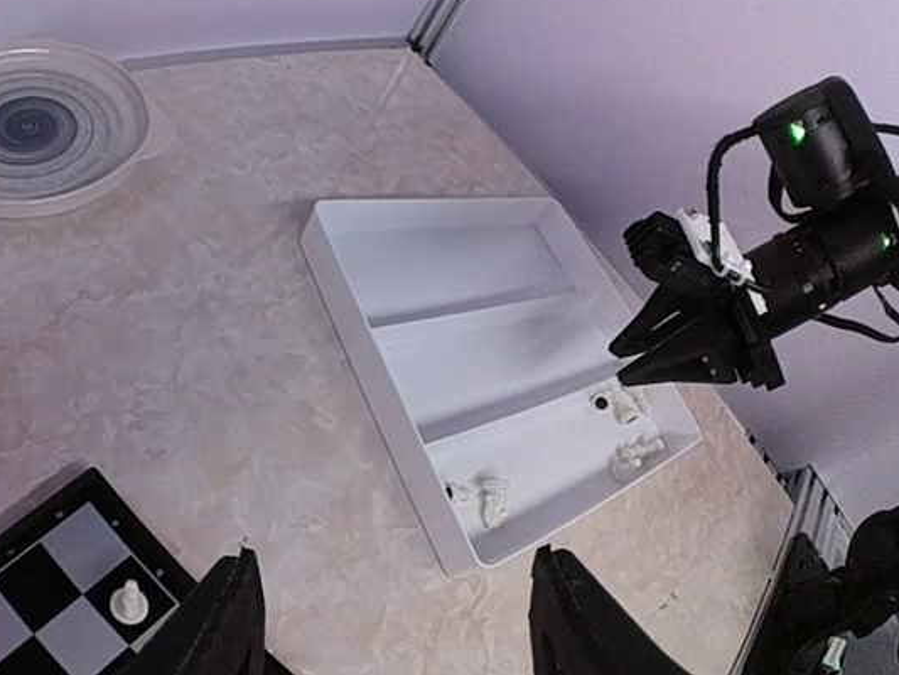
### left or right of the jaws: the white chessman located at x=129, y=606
left

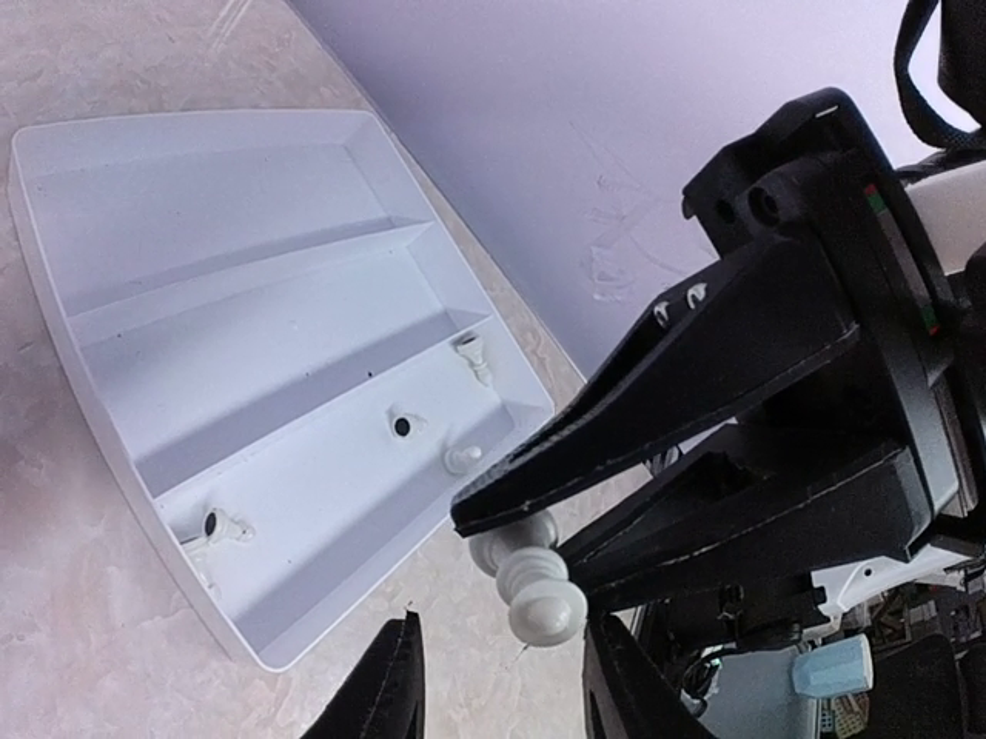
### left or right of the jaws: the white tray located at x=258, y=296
left

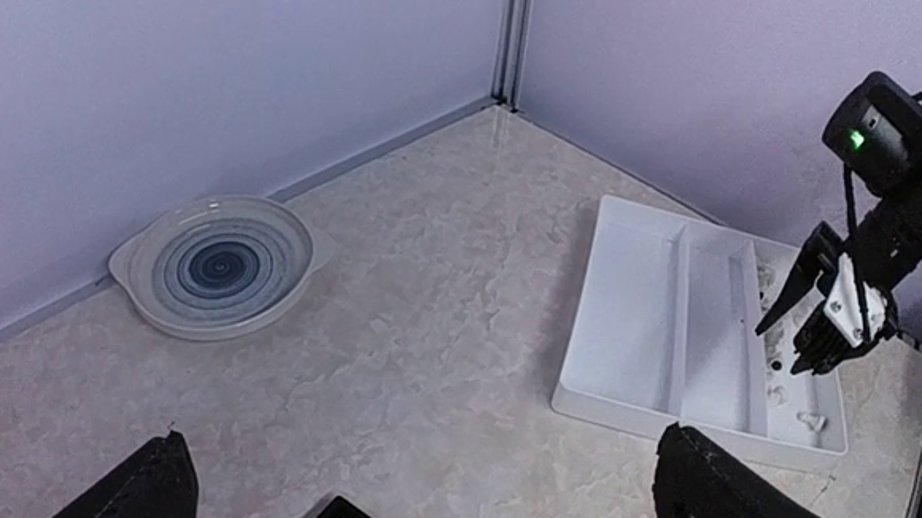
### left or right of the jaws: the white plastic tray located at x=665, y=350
right

